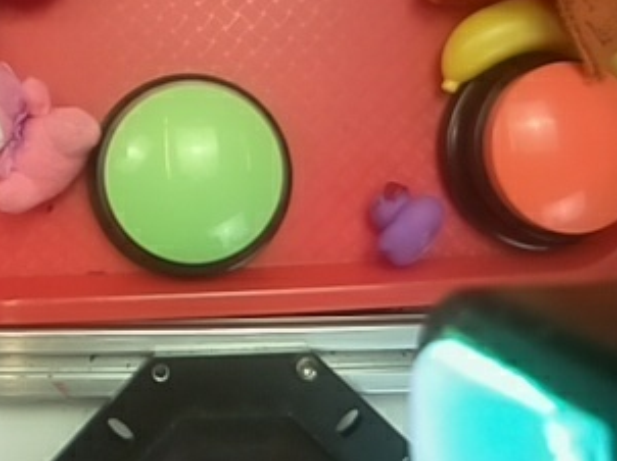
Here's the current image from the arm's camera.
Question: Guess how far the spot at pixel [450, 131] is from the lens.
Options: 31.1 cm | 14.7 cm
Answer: 31.1 cm

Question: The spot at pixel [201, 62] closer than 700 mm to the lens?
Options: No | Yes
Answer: Yes

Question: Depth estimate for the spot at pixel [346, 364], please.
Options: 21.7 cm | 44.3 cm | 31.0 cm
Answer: 31.0 cm

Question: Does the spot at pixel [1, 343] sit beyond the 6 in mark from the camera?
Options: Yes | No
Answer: Yes

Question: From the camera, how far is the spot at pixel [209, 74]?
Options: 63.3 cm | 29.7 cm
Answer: 29.7 cm

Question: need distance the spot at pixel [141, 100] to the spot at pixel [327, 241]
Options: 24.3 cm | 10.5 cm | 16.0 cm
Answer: 10.5 cm

